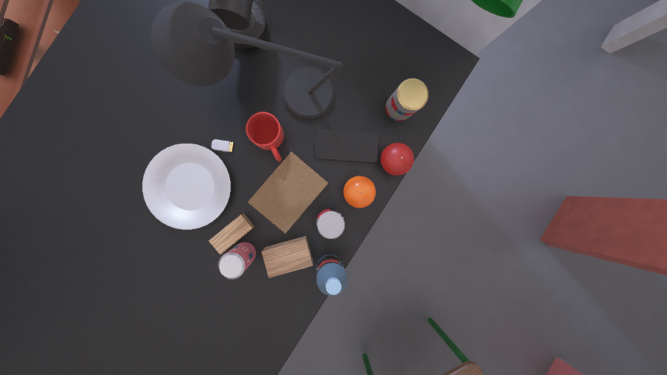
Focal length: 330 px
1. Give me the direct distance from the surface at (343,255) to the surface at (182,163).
17.1 in
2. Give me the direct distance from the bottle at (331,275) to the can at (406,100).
15.3 in
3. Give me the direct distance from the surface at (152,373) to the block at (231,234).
15.0 in
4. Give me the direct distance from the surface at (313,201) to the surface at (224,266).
9.4 in
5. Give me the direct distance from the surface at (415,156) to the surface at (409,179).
36.3 in
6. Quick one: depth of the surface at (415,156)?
31.9 in
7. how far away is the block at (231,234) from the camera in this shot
29.7 in
